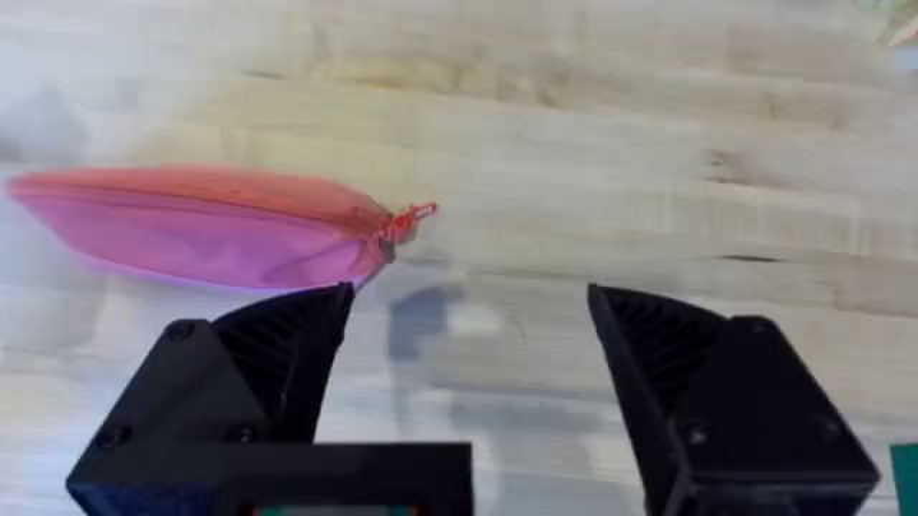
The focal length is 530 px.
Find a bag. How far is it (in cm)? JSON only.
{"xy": [218, 227], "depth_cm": 35.9}
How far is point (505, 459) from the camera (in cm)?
39.4
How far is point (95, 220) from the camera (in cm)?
35.8
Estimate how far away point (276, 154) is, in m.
0.41
